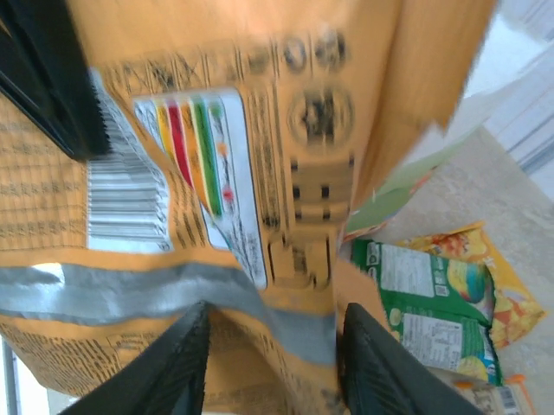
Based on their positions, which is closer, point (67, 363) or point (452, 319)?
point (67, 363)

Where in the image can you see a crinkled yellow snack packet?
(506, 303)

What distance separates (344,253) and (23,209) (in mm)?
363

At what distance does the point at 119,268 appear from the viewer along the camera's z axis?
0.296 ft

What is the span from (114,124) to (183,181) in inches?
0.86

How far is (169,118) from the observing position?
0.204 feet

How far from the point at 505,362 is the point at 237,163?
1.514ft

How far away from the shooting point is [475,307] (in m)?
0.368

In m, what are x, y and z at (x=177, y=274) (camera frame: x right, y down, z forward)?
(-0.025, 0.018, 0.089)

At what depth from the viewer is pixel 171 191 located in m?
0.079

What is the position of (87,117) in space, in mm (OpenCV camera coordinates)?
(-43, -20, 78)

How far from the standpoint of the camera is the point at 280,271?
6.8 cm

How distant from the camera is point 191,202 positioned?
0.077 meters

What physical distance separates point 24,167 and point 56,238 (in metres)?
0.021

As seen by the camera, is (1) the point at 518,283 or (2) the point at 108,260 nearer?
(2) the point at 108,260

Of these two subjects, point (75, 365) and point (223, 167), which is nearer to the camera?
point (223, 167)

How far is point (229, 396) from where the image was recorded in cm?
11.0

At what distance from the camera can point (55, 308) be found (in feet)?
0.326

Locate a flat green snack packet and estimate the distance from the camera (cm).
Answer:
[424,298], 36.9 cm
